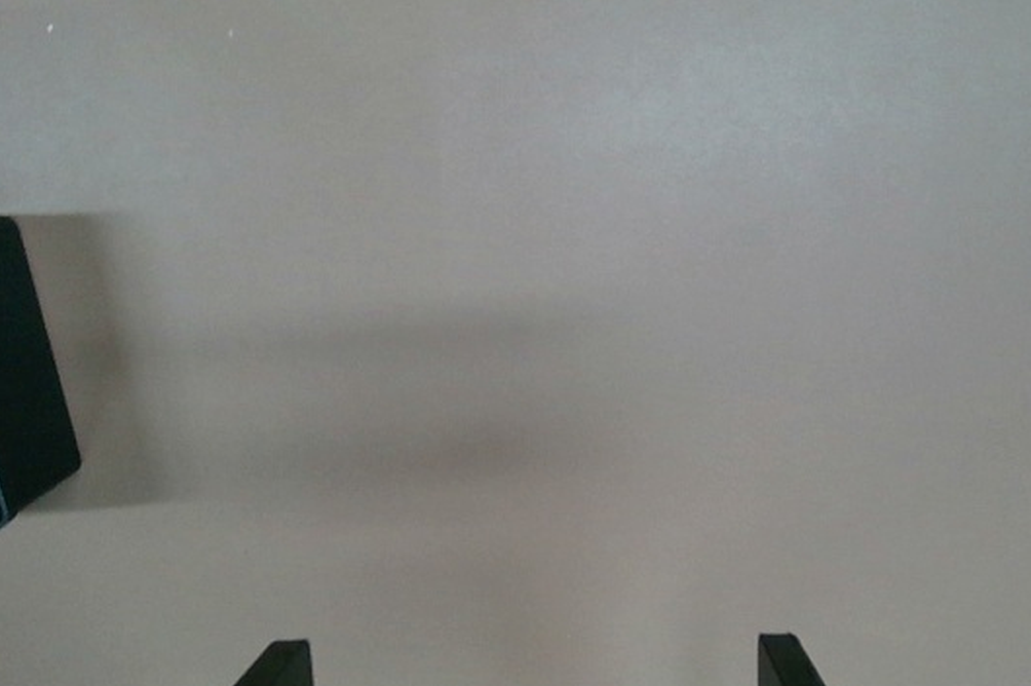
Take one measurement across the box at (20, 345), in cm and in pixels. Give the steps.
Physical span ≈ 22.6 cm
Opposite edges: (20, 232), (20, 509)
Apparent span = 509 − 232 = 277 px
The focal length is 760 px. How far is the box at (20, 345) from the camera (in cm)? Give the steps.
Distance = focal length × physical span ÷ apparent span = 760 × 22.6 ÷ 277 = 62.0 cm
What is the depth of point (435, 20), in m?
0.583
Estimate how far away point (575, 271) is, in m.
0.626
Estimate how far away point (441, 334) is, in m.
0.639
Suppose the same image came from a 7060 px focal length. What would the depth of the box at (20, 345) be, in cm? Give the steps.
Distance = focal length × physical span ÷ apparent span = 7060 × 22.6 ÷ 277 = 576.0 cm
